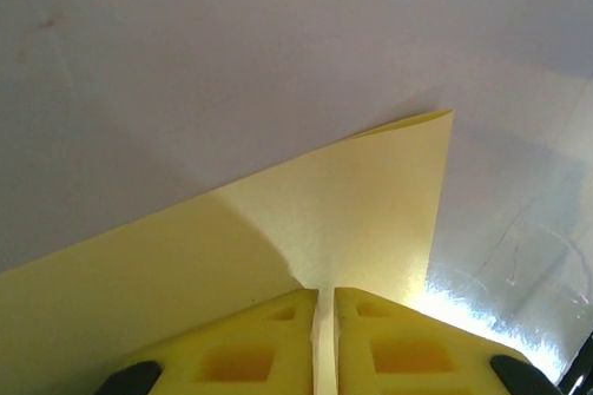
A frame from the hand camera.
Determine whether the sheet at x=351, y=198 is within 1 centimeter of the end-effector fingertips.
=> No.
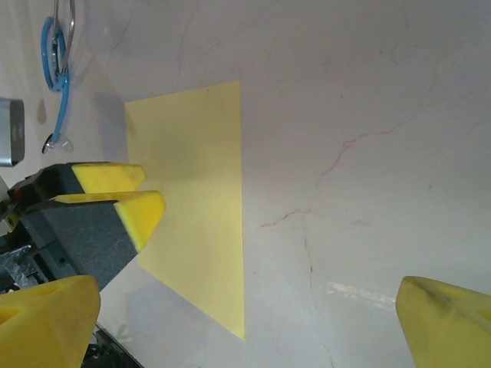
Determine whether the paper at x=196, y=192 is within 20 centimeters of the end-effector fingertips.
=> Yes.
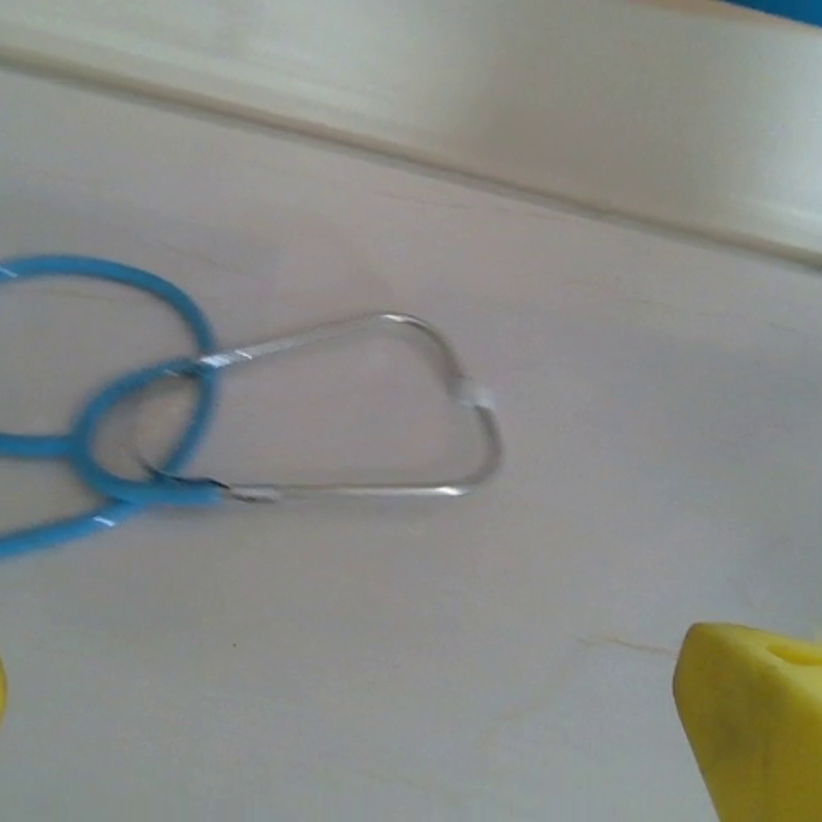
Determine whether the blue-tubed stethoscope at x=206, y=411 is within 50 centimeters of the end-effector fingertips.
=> Yes.
